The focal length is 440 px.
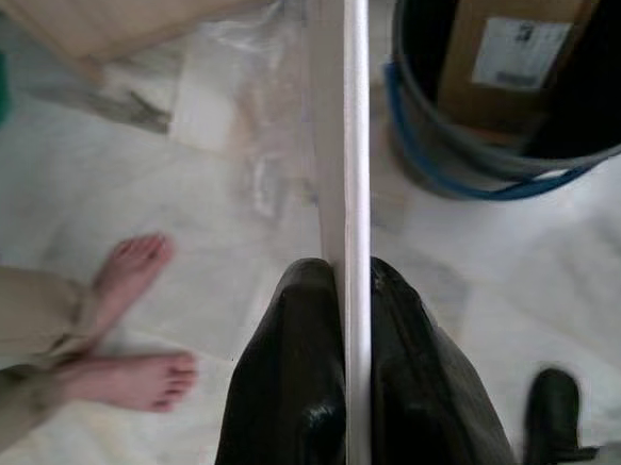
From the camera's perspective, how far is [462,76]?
1.987 ft

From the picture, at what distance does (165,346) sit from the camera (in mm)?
689

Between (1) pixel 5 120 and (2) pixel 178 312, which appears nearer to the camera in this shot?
(2) pixel 178 312

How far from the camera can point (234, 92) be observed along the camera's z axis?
2.426 feet

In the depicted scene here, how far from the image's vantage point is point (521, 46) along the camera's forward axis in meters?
0.540

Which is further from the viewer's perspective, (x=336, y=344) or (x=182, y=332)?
(x=182, y=332)

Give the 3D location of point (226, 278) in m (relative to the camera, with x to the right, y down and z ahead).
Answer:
(-0.136, 0.074, 0.697)

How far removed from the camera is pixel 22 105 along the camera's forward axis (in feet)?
2.802

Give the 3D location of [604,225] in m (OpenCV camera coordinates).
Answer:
(0.451, -0.011, 0.665)

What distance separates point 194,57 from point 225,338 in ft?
1.599

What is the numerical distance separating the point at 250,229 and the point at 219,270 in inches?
3.31

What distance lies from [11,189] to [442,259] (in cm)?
83.0

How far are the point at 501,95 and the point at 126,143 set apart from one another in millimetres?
633

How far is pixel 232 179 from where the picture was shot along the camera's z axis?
72.3 centimetres

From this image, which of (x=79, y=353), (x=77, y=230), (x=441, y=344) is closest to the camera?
(x=441, y=344)

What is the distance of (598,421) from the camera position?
633 mm

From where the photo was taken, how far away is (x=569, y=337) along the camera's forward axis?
2.137ft
